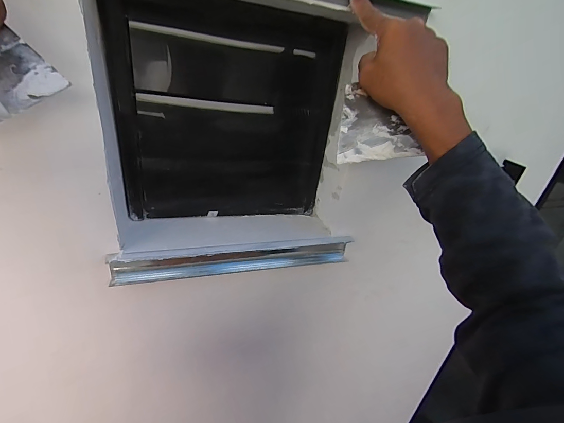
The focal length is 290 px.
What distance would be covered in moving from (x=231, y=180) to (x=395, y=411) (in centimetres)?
62.3

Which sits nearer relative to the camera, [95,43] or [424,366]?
[95,43]

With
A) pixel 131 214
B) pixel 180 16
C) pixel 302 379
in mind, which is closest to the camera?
pixel 131 214

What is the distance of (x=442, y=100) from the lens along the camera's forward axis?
279 mm

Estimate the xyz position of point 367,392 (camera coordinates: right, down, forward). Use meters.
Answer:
(0.203, 0.429, 0.691)

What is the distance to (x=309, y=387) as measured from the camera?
0.740m

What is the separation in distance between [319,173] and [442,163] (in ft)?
0.899

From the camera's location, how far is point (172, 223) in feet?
1.667

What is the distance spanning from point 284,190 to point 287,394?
542 millimetres

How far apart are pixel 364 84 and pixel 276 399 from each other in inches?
30.19

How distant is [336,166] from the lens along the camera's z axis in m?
0.495

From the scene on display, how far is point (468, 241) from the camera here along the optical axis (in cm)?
31.2

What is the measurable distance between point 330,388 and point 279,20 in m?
0.818

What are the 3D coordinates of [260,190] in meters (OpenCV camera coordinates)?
(-0.041, -0.040, 0.563)

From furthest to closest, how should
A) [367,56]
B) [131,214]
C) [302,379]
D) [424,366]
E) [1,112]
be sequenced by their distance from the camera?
[302,379]
[424,366]
[131,214]
[367,56]
[1,112]

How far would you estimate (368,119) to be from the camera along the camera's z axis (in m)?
0.353

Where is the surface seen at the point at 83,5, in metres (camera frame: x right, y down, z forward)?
(-0.196, -0.203, 0.287)

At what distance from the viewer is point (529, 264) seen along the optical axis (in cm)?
28.8

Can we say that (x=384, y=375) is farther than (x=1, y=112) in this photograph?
Yes

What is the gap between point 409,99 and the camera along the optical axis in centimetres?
29.0

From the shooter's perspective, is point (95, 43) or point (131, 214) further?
point (131, 214)

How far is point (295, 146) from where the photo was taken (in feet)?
1.802

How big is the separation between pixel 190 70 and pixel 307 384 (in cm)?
82.5
